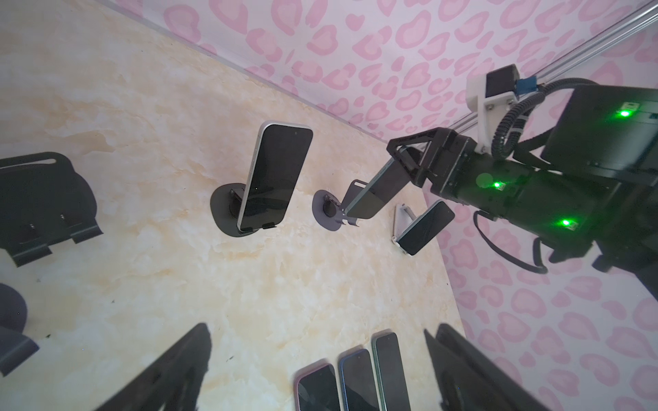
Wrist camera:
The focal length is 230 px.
**Give the depth of the surface at (397, 347) relative to the camera.
A. 26.1cm
B. 147.2cm
C. 82.7cm
D. 46.4cm**
D

**Could you figure out which of the surface at (362, 342) and the surface at (484, 368) is farther away?
A. the surface at (484, 368)
B. the surface at (362, 342)**
B

**Give the depth of the surface at (56, 200) relative to the camera.
A. 20.5cm
B. 11.3cm**
A

